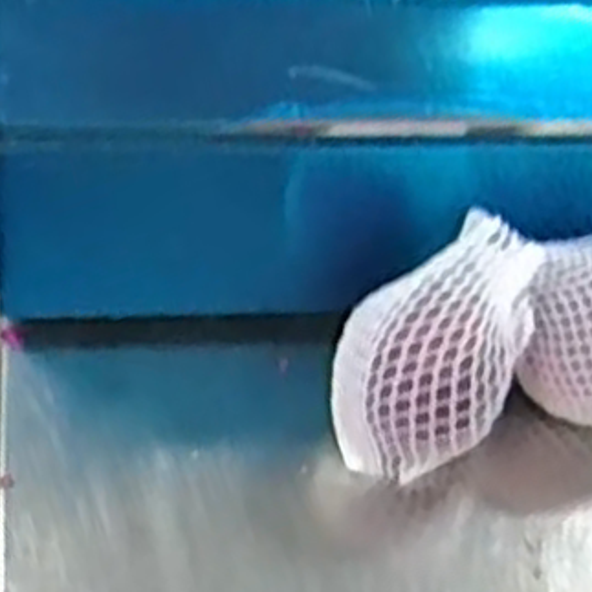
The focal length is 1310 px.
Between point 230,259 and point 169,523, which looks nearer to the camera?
point 169,523

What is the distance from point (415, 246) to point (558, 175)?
10.7cm

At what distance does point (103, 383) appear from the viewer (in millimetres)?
891

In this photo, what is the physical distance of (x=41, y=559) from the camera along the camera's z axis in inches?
30.46

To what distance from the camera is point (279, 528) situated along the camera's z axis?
0.82 meters

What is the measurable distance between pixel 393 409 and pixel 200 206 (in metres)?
0.19

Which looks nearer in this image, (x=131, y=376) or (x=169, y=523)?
(x=169, y=523)

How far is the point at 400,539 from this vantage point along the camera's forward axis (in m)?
0.83

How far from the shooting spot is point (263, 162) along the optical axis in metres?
0.86

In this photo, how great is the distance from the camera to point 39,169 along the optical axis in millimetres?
832

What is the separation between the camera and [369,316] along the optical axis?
0.83 m

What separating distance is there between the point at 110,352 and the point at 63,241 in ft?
0.29

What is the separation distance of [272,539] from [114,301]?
0.21 m

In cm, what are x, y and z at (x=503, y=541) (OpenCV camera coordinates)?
(13.1, 15.5, 83.2)

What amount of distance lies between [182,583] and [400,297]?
22.4 centimetres

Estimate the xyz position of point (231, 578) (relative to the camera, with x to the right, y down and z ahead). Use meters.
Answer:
(-0.039, 0.171, 0.787)

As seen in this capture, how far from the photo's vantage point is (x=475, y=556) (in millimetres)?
818

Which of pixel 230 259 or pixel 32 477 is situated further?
pixel 230 259

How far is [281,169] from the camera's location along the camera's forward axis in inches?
33.98

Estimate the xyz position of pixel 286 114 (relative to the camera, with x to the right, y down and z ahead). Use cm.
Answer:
(-0.6, -11.5, 84.0)

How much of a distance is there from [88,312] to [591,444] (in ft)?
1.18
